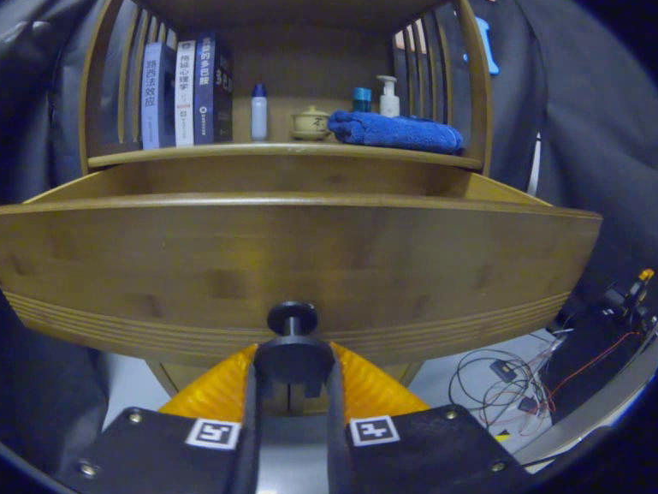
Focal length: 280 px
Depth reading at the round drawer knob at pixel (294,342)?
around 11.3 centimetres
How far off is the spot at (144,136) from whoever took this picture?
around 37.6 centimetres
Tell which is farther away: the spot at (159,415) or the spot at (347,252).
the spot at (347,252)
Find the distance between the spot at (397,216) and the camera.
around 12.9 centimetres
Depth to the spot at (166,214), please.
around 11.2 centimetres
Compare the depth of the spot at (281,81) and the spot at (287,326); which is closer to the camera?
the spot at (287,326)
Judging from the image, how far is the spot at (281,81) from the round drawer knob at pixel (294,342)?
around 65.1 centimetres
Distance from the spot at (397,216) to the spot at (347,252)?
around 3.1 centimetres
